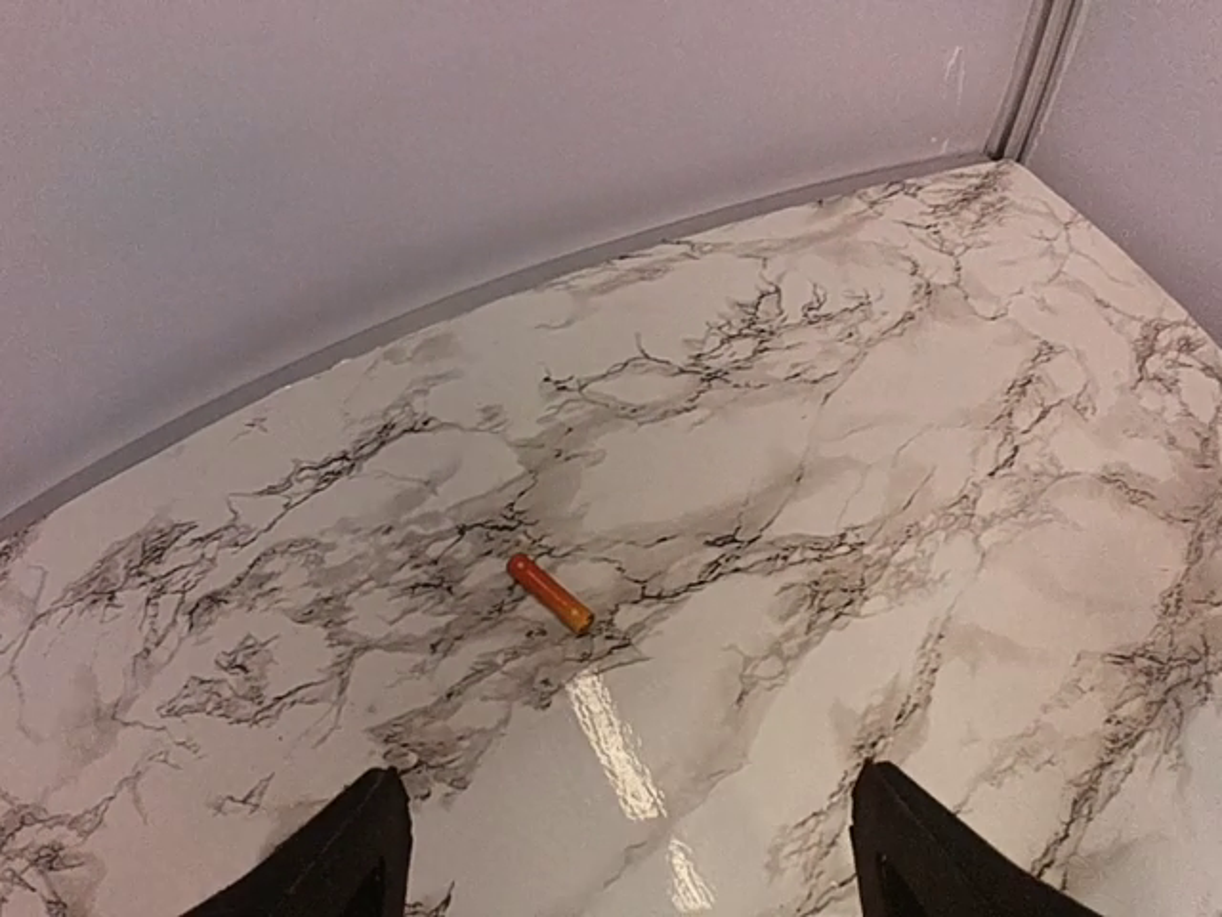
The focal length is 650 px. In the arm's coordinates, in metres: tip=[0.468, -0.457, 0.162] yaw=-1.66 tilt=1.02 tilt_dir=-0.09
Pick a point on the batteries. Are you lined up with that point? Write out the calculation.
Batteries: at (550, 595)
Going straight down, the gripper lands at: (633, 838)
Error right in the picture ≈ -0.033 m
Error up in the picture ≈ 0.096 m
Picture right, in the arm's axes = (cos(yaw), sin(yaw)) = (cos(-1.66), sin(-1.66)) = (-0.089, -0.996)
Picture up, in the arm's axes = (-sin(yaw), cos(yaw)) = (0.996, -0.089)
Move = error right × picture right + error up × picture up = -0.033 × (-0.089, -0.996) + 0.096 × (0.996, -0.089) = (0.099, 0.024) m
Goal = tip + move = (0.468, -0.457) + (0.099, 0.024) = (0.567, -0.433) m
Length of the move = √(0.099² + 0.024²) = 0.102 m
Lined up (within 0.02 m)? 0.102 ≥ 0.02, so no
